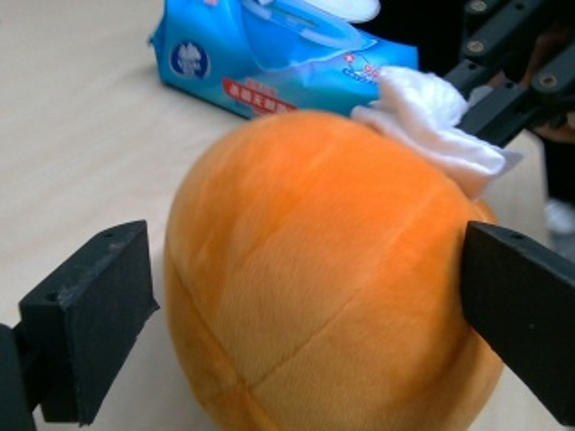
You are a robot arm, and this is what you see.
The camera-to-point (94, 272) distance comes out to 2.8 inches.
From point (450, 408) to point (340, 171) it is 2.4 inches.
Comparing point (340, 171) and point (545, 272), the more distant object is point (340, 171).
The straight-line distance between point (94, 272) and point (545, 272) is 3.2 inches.
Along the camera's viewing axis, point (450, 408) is 3.6 inches out.
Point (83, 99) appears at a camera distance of 11.1 inches.
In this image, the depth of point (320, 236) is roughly 3.3 inches.
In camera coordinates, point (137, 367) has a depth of 6.3 inches.
